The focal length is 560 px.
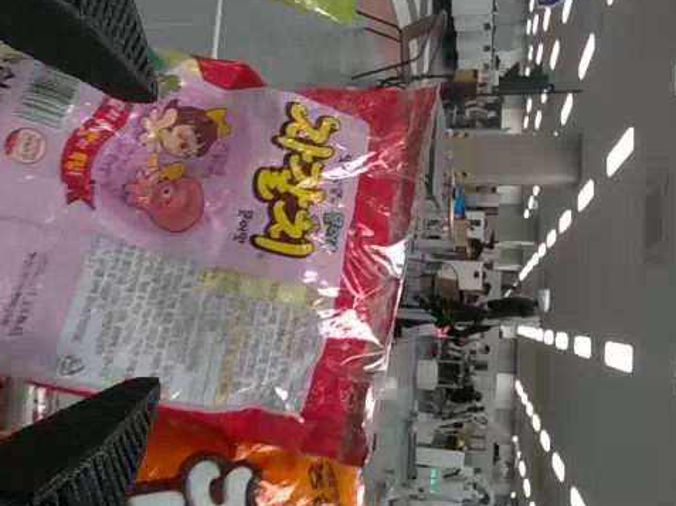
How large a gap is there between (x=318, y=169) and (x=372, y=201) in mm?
27

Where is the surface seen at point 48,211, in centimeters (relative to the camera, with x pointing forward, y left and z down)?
(22.5, 11.2, -1.6)

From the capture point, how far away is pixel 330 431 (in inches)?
9.46

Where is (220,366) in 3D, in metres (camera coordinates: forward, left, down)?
(0.232, 0.047, 0.046)

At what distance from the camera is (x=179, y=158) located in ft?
0.784

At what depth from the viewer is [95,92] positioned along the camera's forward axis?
23.3 centimetres

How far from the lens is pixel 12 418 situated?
283 millimetres

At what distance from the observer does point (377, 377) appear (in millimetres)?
241

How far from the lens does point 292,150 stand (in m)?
0.241

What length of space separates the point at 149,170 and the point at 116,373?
82 mm

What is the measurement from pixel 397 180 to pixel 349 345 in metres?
0.074

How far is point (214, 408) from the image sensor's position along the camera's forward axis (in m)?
0.233

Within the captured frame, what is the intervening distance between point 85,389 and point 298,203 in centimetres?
10.9

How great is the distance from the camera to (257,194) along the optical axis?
9.31 inches

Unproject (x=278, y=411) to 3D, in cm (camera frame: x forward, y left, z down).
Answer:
(23.7, 2.4, 6.6)

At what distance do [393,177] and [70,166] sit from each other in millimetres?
131

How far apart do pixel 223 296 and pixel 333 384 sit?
5.9 centimetres

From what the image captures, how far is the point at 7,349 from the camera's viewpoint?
0.707ft
